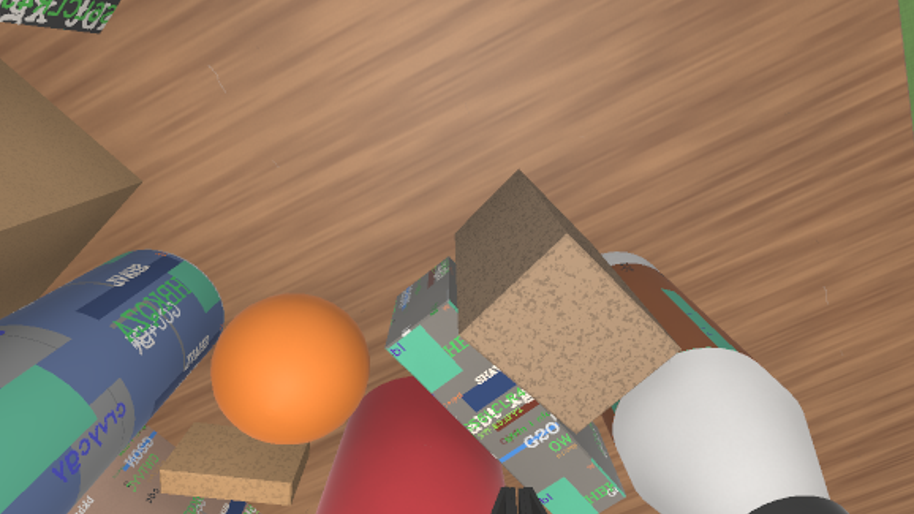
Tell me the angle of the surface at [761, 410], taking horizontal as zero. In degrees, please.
68

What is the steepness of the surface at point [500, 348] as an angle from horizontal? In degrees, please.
0

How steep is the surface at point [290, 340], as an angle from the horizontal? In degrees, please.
50

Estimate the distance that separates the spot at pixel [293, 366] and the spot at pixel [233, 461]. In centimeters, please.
8.5

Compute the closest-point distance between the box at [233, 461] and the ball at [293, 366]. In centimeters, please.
2.7

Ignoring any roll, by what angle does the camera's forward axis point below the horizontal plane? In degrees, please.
71

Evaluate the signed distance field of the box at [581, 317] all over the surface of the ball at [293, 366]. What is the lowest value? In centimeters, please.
5.1

